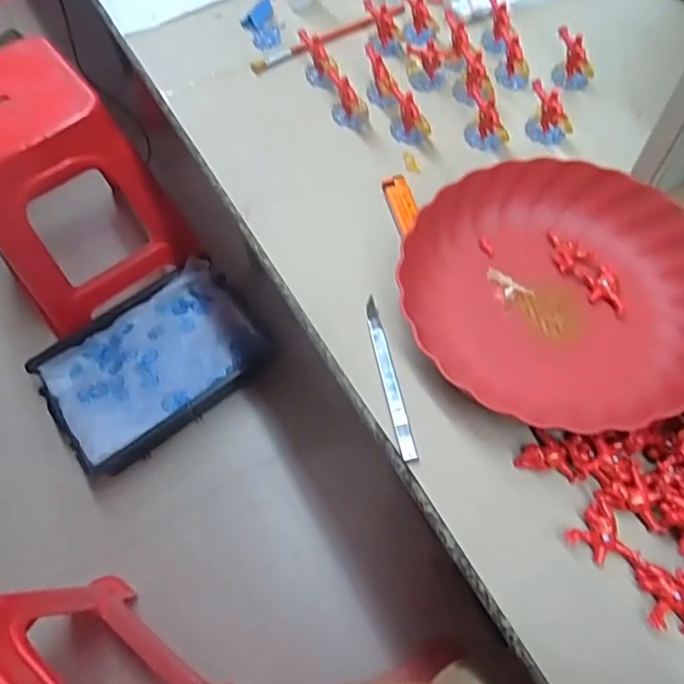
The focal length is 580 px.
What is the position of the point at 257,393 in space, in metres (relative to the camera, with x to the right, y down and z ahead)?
(-0.179, 0.110, 1.229)

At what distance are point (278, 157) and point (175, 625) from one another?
3.096 ft

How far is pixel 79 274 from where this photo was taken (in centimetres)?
149.6

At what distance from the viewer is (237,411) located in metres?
1.224

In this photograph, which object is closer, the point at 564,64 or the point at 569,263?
the point at 569,263

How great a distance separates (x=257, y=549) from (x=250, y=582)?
0.062 meters

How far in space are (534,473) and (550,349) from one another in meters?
0.105

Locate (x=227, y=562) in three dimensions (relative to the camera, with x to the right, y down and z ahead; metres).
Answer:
(-0.230, 0.445, 1.162)

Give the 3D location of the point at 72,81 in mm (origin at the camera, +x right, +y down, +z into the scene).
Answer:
(-496, -478, 1061)

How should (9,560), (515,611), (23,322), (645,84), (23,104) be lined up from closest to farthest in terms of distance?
(515,611) < (645,84) < (23,104) < (9,560) < (23,322)

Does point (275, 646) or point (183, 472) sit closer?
point (275, 646)

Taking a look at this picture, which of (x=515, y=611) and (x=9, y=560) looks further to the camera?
(x=9, y=560)

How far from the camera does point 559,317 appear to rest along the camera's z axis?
0.474m

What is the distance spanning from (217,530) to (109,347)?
18.25 inches

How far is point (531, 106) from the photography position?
591mm

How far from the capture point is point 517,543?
396 mm

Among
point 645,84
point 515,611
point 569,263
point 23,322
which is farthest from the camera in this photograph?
point 23,322

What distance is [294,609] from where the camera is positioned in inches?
43.56

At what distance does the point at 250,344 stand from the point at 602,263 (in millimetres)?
863

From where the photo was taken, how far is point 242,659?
3.594 ft

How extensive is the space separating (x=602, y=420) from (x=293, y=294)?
26.9 cm

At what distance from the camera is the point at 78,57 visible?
1241 mm

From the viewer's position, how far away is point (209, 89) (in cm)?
65.0
